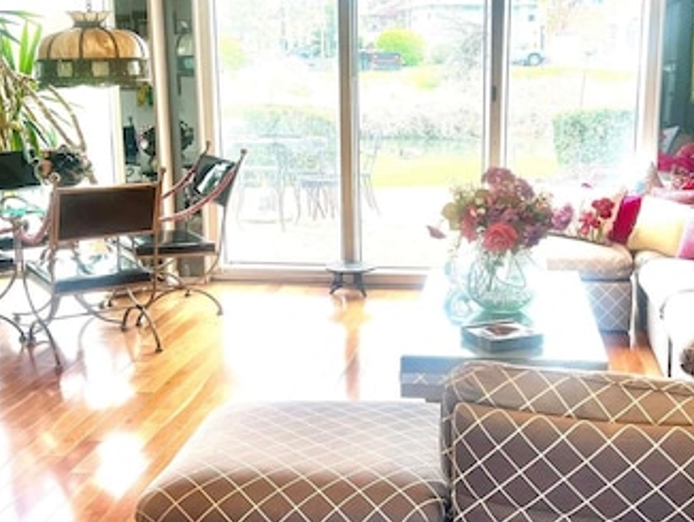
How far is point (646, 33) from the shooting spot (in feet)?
19.5

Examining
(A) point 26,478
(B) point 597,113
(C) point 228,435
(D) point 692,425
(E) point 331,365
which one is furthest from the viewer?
(B) point 597,113

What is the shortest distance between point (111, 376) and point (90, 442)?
86cm

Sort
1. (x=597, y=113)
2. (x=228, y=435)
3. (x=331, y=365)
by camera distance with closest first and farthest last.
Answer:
(x=228, y=435), (x=331, y=365), (x=597, y=113)

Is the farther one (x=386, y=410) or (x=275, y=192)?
(x=275, y=192)

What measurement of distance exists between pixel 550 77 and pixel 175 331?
9.44 feet

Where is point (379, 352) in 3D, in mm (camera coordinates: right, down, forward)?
(177, 484, 5015)

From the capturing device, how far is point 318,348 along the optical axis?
5113 millimetres

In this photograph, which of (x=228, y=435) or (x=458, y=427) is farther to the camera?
(x=228, y=435)

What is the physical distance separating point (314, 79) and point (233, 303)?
5.24 ft

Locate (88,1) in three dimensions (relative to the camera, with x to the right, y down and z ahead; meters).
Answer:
(-1.73, -1.74, 6.44)

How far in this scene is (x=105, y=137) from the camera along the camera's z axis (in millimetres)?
6774

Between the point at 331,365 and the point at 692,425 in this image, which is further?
the point at 331,365

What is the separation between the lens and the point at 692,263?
192 inches

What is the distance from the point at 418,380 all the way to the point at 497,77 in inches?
128

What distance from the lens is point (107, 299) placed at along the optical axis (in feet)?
19.2

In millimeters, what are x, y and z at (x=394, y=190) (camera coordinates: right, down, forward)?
(331, -482, 6486)

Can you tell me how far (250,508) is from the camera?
2.33 metres

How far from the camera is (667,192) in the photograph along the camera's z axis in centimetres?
557

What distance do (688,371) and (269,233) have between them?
3.58 m

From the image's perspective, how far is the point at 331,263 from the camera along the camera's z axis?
6.53m

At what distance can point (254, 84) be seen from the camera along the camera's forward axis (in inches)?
256

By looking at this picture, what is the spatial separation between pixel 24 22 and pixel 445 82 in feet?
9.75
